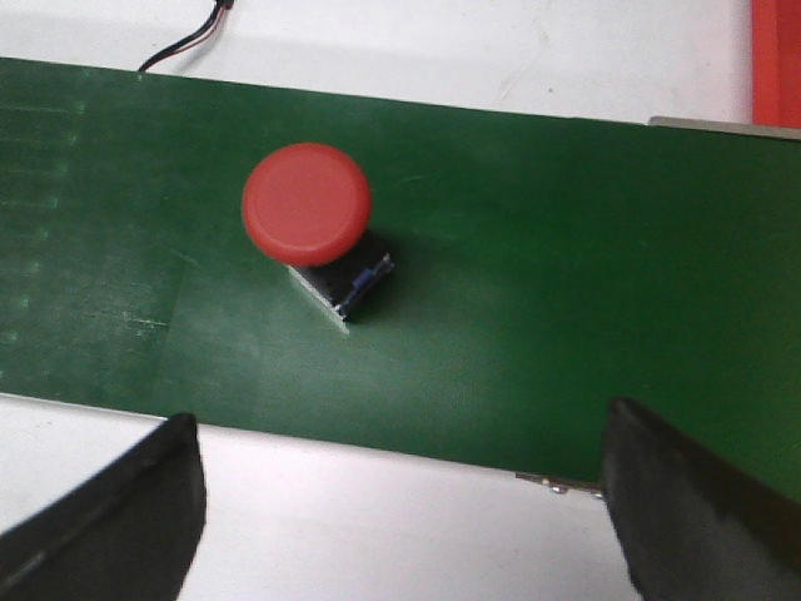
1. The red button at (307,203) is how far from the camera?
17.7 cm
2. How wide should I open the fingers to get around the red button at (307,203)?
3.7 cm
